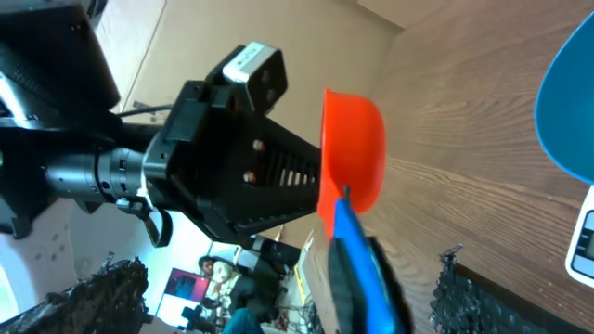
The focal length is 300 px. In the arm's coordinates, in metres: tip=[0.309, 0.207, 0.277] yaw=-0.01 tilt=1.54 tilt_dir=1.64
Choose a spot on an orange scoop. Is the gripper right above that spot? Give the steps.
Orange scoop: at (354, 133)
Spot straight below the gripper: right of the picture
Error right in the picture: about 0.034 m (measured parallel to the ground, though from here the point appears left of the landing spot)
Error up in the picture: about 0.051 m
Picture right, in the arm's axes = (cos(yaw), sin(yaw)) = (cos(-0.01), sin(-0.01)) = (1.000, -0.010)
Picture up, in the arm's axes = (-sin(yaw), cos(yaw)) = (0.010, 1.000)
Move = error right * picture right + error up * picture up = 0.034 * (1.000, -0.010) + 0.051 * (0.010, 1.000) = (0.035, 0.051) m
Goal = tip + move = (0.309, 0.207) + (0.035, 0.051) = (0.344, 0.258) m
Distance to move = sqrt(0.035^2 + 0.051^2) = 0.062 m
Lined up (within 0.02 m)? 0.062 >= 0.02, so no
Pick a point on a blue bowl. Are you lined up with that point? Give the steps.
Blue bowl: at (563, 108)
Spot straight below the gripper: right of the picture
Error right in the picture: about 0.092 m (measured parallel to the ground, though from here the point appears left of the landing spot)
Error up in the picture: about 0.176 m
Picture right, in the arm's axes = (cos(yaw), sin(yaw)) = (cos(-0.01), sin(-0.01)) = (1.000, -0.010)
Picture up, in the arm's axes = (-sin(yaw), cos(yaw)) = (0.010, 1.000)
Move = error right * picture right + error up * picture up = 0.092 * (1.000, -0.010) + 0.176 * (0.010, 1.000) = (0.094, 0.175) m
Goal = tip + move = (0.309, 0.207) + (0.094, 0.175) = (0.403, 0.382) m
Distance to move = sqrt(0.094^2 + 0.175^2) = 0.199 m
Lined up (within 0.02 m)? 0.199 >= 0.02, so no
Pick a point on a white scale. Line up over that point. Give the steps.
White scale: at (576, 268)
Spot straight below the gripper: right of the picture
Error right in the picture: about -0.011 m
Error up in the picture: about 0.119 m
Picture right, in the arm's axes = (cos(yaw), sin(yaw)) = (cos(-0.01), sin(-0.01)) = (1.000, -0.010)
Picture up, in the arm's axes = (-sin(yaw), cos(yaw)) = (0.010, 1.000)
Move = error right * picture right + error up * picture up = -0.011 * (1.000, -0.010) + 0.119 * (0.010, 1.000) = (-0.010, 0.119) m
Goal = tip + move = (0.309, 0.207) + (-0.010, 0.119) = (0.299, 0.326) m
Distance to move = sqrt((-0.010)^2 + 0.119^2) = 0.119 m
Lined up already (within 0.02 m)? 0.119 >= 0.02, so no
